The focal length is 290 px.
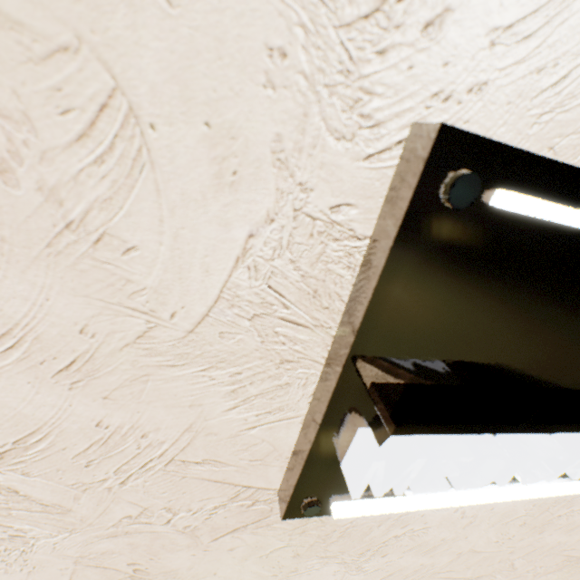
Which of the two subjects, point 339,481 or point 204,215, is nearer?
point 204,215

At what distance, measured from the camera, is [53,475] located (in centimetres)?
50

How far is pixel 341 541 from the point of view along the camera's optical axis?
2.77 ft

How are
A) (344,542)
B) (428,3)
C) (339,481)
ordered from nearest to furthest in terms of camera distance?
(428,3) → (339,481) → (344,542)

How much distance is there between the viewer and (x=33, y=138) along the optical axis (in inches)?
10.9

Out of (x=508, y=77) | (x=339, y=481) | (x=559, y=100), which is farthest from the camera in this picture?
(x=339, y=481)

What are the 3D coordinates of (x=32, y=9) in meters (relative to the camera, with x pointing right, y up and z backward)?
(-0.21, 0.23, -0.24)

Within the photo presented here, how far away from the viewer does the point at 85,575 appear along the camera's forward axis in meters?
0.67

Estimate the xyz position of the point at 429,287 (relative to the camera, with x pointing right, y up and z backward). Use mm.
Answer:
(185, 3, -385)

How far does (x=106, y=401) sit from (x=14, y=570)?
0.54 metres

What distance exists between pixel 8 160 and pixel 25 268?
116mm

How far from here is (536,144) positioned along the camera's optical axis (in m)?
0.37

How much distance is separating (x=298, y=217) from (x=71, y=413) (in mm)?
451

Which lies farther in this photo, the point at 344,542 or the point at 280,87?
the point at 344,542

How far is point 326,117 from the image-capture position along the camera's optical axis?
0.31m

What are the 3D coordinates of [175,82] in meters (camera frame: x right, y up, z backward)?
(-0.11, 0.20, -0.28)

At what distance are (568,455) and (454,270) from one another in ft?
1.75

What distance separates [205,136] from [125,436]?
482 millimetres

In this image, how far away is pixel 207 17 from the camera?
259 mm

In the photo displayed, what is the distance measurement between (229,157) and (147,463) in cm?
54

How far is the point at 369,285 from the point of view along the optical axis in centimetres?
38

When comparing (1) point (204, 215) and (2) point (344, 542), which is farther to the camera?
(2) point (344, 542)

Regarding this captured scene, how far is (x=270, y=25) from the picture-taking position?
0.27 meters
